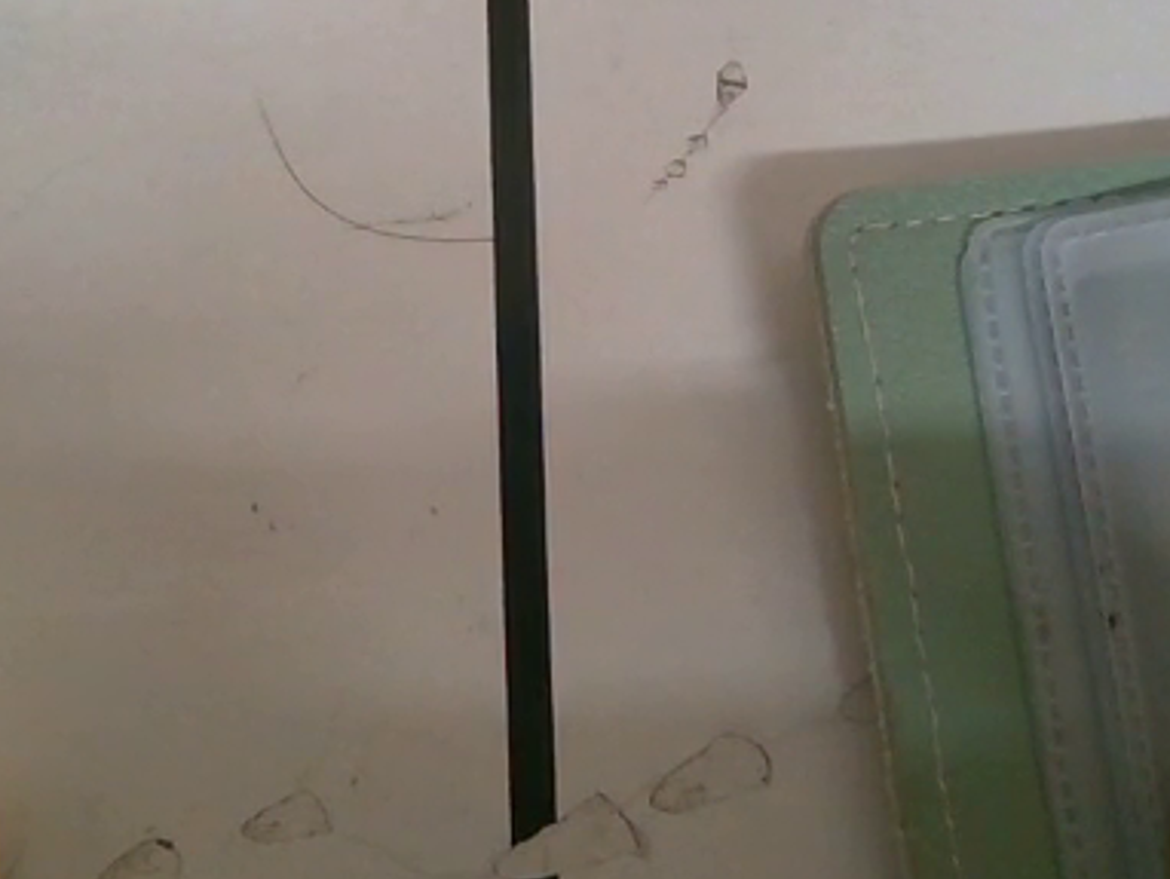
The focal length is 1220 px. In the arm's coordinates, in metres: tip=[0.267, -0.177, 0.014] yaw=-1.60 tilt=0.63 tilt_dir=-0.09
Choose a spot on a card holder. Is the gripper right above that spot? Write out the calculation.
Card holder: pixel (923, 549)
Going straight down, the gripper lands at: (577, 793)
Offset right in the picture ≈ 0.029 m
Offset up in the picture ≈ 0.021 m
Picture right, in the arm's axes = (cos(yaw), sin(yaw)) = (cos(-1.60), sin(-1.60)) = (-0.029, -1.000)
Picture up, in the arm's axes = (-sin(yaw), cos(yaw)) = (1.000, -0.029)
Move = offset right × picture right + offset up × picture up = 0.029 × (-0.029, -1.000) + 0.021 × (1.000, -0.029) = (0.020, -0.030) m
New position = tip + move = (0.267, -0.177) + (0.020, -0.030) = (0.287, -0.207) m
Length of the move = √(0.020² + (-0.030)²) = 0.036 m
Lined up (within 0.02 m)? 0.036 ≥ 0.02, so no
